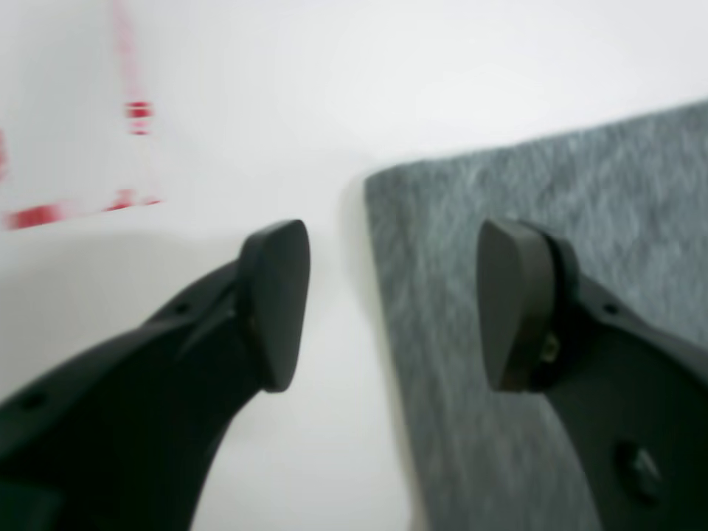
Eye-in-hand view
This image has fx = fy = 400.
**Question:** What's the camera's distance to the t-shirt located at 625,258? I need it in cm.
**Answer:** 15.3

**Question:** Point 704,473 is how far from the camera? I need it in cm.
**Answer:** 4.9

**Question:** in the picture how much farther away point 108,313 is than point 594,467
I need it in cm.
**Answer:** 13.7

